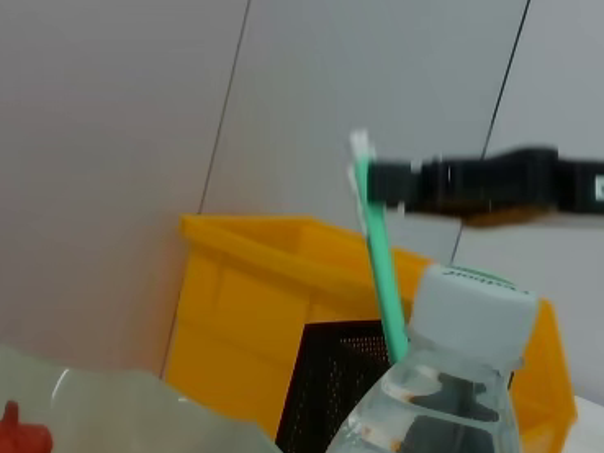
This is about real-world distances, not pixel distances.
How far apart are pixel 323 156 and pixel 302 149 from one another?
0.031 meters

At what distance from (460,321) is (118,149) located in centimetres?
32.5

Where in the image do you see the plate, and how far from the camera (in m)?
(180,432), 0.469 m

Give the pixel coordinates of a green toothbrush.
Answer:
(383, 267)

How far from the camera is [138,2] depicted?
20.67 inches

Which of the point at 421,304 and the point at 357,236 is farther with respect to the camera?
the point at 357,236

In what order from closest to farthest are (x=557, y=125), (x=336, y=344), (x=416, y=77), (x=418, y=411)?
1. (x=418, y=411)
2. (x=336, y=344)
3. (x=416, y=77)
4. (x=557, y=125)

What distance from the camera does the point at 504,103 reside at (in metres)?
0.948

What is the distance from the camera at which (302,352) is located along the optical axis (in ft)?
1.477

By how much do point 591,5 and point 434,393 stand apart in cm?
72.8

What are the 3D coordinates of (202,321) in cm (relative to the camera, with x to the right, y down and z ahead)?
(-5.8, 5.5, 57.5)

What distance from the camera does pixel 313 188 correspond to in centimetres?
72.1

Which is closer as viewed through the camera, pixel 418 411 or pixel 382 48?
pixel 418 411

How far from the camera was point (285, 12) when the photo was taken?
63.5cm

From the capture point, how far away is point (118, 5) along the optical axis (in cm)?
51.4

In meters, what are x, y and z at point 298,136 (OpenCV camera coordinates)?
(-0.002, -0.062, 0.688)

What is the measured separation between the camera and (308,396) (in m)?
0.447

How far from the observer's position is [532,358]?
1.960 feet

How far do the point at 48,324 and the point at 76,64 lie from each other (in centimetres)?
13.9
